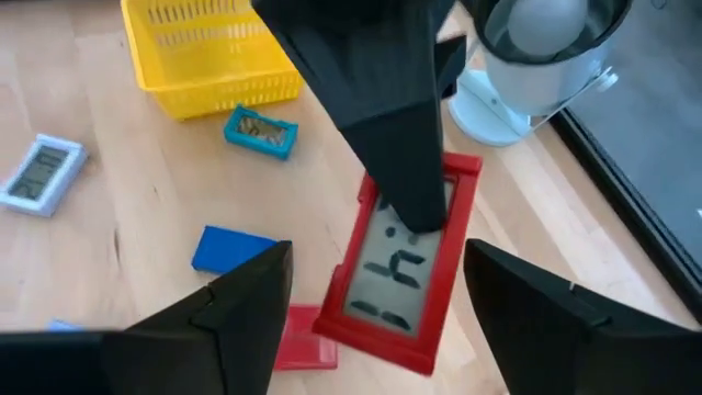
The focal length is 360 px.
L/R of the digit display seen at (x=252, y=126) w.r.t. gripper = left
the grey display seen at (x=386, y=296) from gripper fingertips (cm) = 1.6
